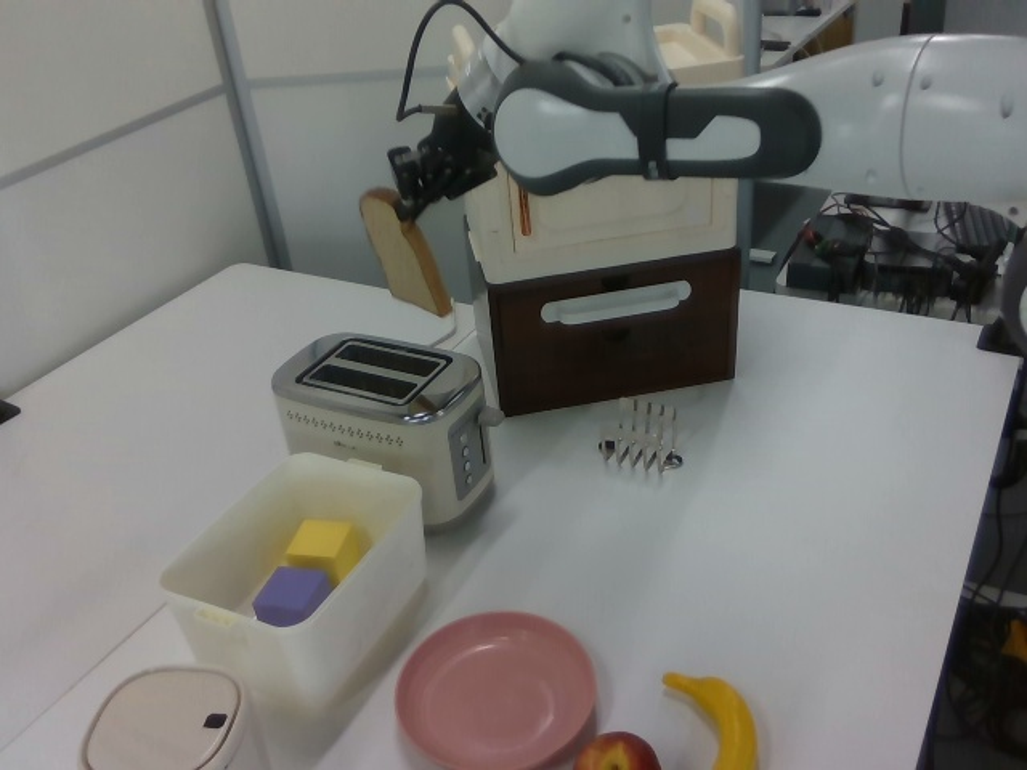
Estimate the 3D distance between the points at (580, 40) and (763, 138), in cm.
21.2
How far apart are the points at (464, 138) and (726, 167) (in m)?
0.307
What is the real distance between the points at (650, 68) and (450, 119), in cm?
20.5
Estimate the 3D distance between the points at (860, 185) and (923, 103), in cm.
7.2
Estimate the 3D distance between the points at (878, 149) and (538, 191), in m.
0.255
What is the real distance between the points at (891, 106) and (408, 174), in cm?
47.0
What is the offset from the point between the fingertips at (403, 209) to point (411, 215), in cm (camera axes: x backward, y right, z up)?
0.3, 0.9, -0.7
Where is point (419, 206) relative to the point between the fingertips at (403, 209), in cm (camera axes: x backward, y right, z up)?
1.5, 1.9, 0.1
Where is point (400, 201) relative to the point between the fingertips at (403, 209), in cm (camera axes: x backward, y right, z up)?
2.6, 0.0, 0.4
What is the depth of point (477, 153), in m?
0.919
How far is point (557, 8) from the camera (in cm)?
78.8
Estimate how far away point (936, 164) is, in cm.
62.9
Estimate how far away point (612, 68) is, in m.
0.784
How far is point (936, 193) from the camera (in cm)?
65.0
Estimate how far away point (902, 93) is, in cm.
63.0
